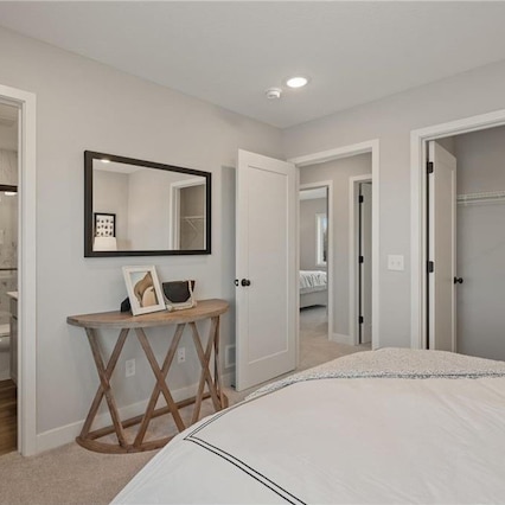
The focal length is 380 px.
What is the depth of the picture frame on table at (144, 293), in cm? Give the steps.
Edge pixels: (137, 265), (148, 313)
Actual span ~ 33.0 cm
Span in the image = sqrt((148 - 137)**2 + (313 - 265)**2) = 49 px
Depth = focal length * actual span / span in the image = 380 * 33.0 / 49 = 255.9 cm
